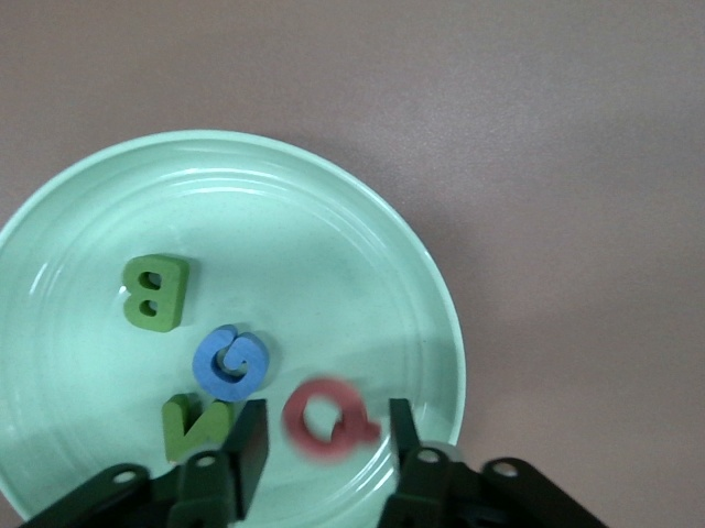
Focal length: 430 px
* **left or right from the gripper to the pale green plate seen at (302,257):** Left.
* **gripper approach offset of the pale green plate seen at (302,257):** 2.5 cm.
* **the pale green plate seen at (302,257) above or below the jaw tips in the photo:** Above.
